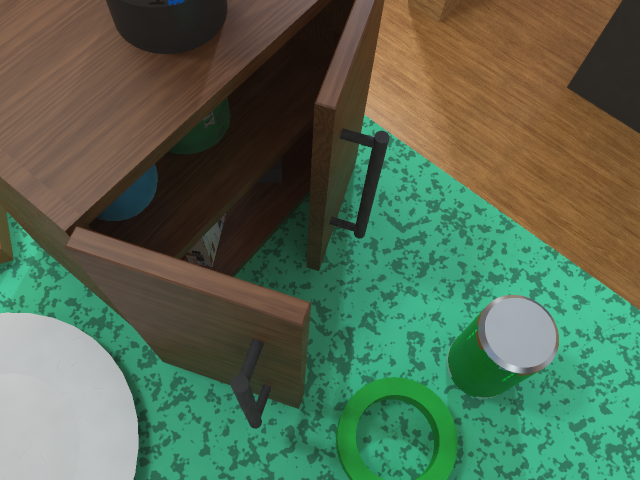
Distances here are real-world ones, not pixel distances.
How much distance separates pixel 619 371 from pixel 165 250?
455 millimetres

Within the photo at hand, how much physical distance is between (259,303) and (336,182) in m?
0.226

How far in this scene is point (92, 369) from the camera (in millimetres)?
576

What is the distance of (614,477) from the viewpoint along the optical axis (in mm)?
568

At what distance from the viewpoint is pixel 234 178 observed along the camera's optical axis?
51.3 centimetres

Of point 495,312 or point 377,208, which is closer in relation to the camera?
point 495,312

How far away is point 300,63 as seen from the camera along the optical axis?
566 millimetres

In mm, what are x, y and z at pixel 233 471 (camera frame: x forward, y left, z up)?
(557, 79, -211)

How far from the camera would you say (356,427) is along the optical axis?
554 mm

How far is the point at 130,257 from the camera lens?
0.336m

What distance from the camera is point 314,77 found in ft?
1.836

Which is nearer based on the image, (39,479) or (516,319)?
(516,319)

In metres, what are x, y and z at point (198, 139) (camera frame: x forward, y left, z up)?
(0.499, 0.099, 0.082)

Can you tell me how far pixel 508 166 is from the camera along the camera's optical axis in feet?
5.071

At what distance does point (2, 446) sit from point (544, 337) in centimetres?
48.5

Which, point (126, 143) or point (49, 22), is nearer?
point (126, 143)

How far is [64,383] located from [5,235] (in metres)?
0.170

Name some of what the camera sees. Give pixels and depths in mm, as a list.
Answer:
- can (503,346): 489 mm
